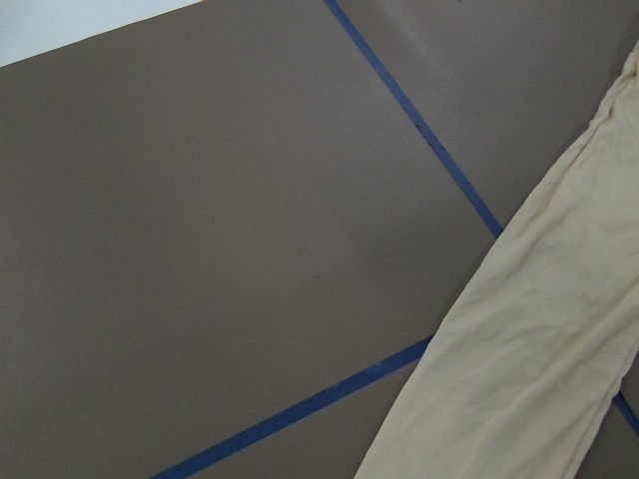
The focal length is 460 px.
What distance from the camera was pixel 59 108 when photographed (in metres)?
0.416

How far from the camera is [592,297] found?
1.107ft

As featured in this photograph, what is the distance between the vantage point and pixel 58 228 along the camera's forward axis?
0.365 metres

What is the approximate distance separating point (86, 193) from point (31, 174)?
0.053 meters

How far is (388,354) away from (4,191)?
33.4 centimetres

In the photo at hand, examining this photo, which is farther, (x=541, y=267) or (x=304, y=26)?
(x=304, y=26)

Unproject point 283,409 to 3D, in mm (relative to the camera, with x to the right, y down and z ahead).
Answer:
(-24, 111, 308)

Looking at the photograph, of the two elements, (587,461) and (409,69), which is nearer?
(587,461)

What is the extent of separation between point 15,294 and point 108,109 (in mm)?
178

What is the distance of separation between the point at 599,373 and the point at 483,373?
7.9 cm

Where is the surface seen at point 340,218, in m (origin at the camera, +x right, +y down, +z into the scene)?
(0.017, -0.019, 0.368)

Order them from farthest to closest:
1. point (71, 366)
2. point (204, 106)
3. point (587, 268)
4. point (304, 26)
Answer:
point (304, 26)
point (204, 106)
point (587, 268)
point (71, 366)

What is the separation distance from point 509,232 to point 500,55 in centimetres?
19.0

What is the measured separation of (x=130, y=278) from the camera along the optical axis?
0.347 meters

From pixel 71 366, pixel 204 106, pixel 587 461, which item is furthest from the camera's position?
pixel 204 106

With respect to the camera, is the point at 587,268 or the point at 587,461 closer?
the point at 587,461

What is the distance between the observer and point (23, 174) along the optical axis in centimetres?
38.7

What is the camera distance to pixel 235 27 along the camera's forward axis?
1.502ft

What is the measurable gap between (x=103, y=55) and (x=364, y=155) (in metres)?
0.272

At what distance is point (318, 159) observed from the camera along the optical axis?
392 millimetres

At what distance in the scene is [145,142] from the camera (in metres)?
0.400

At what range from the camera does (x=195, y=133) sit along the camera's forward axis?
0.404 metres

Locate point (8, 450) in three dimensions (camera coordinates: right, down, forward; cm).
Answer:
(-20.1, 13.4, 29.7)
